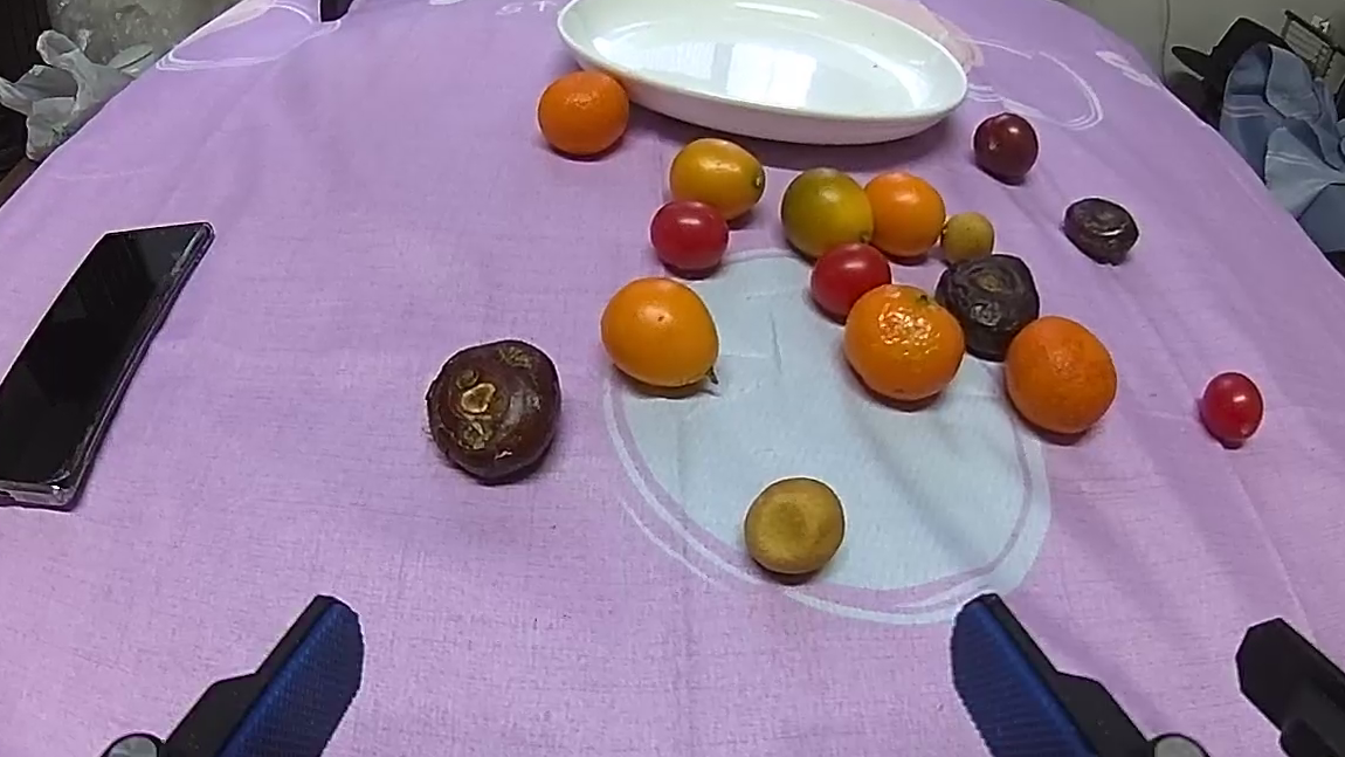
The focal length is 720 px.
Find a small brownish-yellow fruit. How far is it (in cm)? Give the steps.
Location: (792, 523)
Edges: (744, 527), (843, 527)
Size in the image = 843 − 744 = 99 px
True size ≈ 2.7 cm
Distance from the camera = focal length × true size ÷ size in the image = 720 × 2.7 ÷ 99 = 19.6 cm
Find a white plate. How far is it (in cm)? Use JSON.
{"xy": [721, 53], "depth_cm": 43.6}
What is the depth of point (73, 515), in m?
0.188
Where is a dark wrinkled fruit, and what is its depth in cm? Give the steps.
Location: (492, 401)
Edges: (482, 345), (509, 479)
Size in the image = √((509 − 482)² + (479 − 345)²) = 137 px
True size ≈ 4.3 cm
Distance from the camera = focal length × true size ÷ size in the image = 720 × 4.3 ÷ 137 = 22.6 cm
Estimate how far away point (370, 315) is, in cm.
25.9
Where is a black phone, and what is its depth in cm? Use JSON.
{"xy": [96, 359], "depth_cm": 22.5}
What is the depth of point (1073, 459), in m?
0.234
